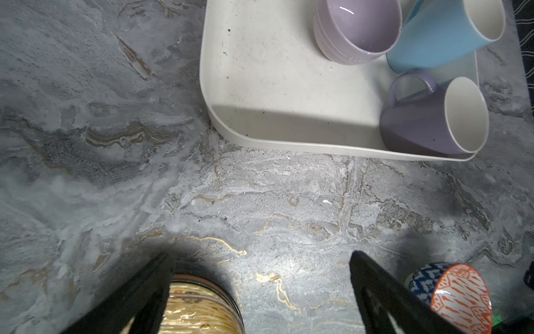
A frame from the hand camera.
Query: If someone viewed this photo upside down, would the light-blue mug near column 453, row 27 look higher than the lavender mug near column 440, row 123 to them?
Result: no
Query: Should the camera pan left to bring the light-blue mug near column 453, row 27 to the centre of the shot?
Result: no
Query: If a crop mistakenly cut the light-blue mug near column 453, row 27 out of the photo, which half was kept, left or right?
Result: left
